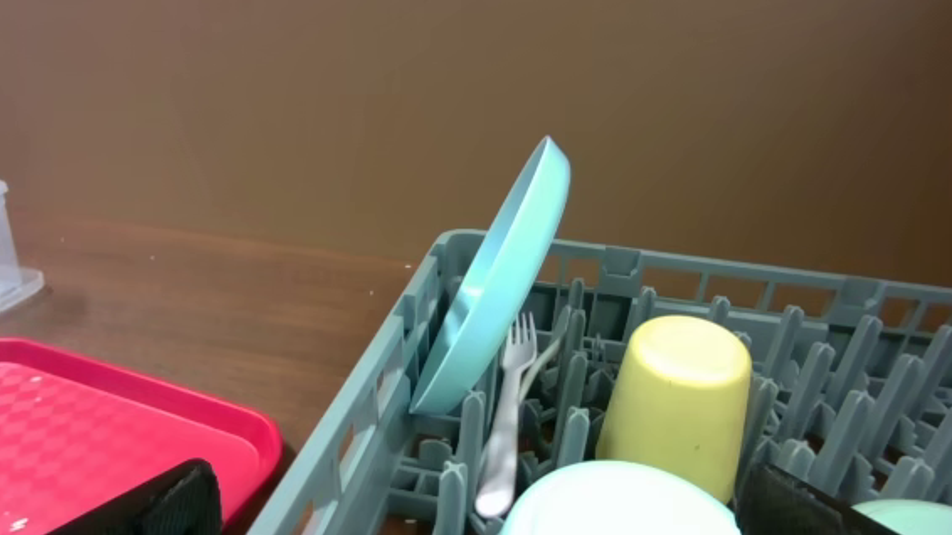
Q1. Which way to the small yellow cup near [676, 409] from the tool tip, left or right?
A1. With respect to the fingers, the small yellow cup near [676, 409] is located on the right.

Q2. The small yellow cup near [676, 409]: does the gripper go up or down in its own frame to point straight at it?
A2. In the tool frame, the vertical direction toward the small yellow cup near [676, 409] is down.

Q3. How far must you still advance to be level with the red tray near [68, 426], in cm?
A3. The approach depth from the fingertips to the red tray near [68, 426] is about 21 centimeters.

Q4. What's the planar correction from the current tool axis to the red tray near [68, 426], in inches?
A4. To center the red tray near [68, 426] on the tool axis, the gripper moves 11 inches left and 6 inches down.

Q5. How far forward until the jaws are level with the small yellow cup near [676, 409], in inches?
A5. The approach depth from the fingertips to the small yellow cup near [676, 409] is about 5 inches.

